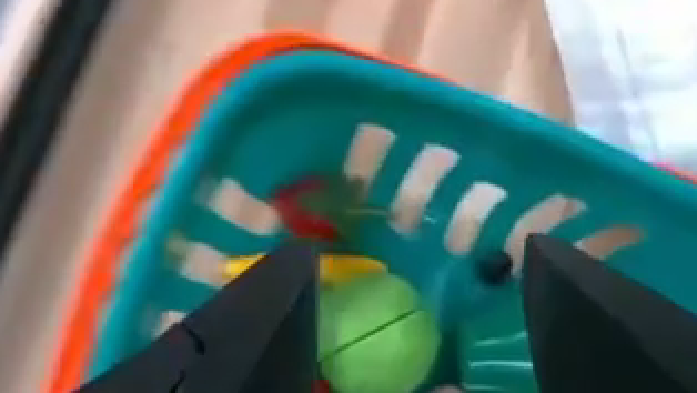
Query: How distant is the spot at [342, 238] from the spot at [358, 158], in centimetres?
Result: 3.5 cm
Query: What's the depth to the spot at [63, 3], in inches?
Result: 12.7 in
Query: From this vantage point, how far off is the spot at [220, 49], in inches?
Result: 13.1 in
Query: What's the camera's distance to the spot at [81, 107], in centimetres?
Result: 32.5 cm
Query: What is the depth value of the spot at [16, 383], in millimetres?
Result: 306 mm
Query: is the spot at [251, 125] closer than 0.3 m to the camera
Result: yes
